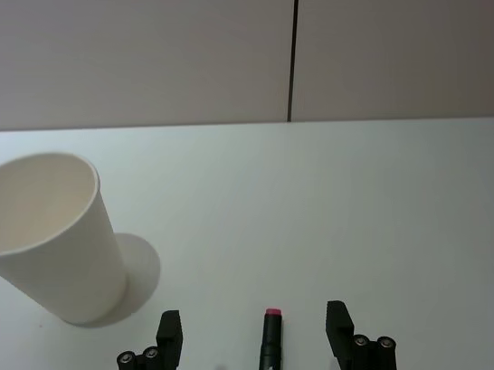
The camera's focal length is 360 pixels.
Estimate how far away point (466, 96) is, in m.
0.451
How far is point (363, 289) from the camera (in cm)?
33.5
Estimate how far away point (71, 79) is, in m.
0.432
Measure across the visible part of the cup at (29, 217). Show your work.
Real size: about 12.7 cm
Opposite edges: (13, 160), (57, 315)
Size in the image = sqrt((57 - 13)^2 + (315 - 160)^2) = 161 px
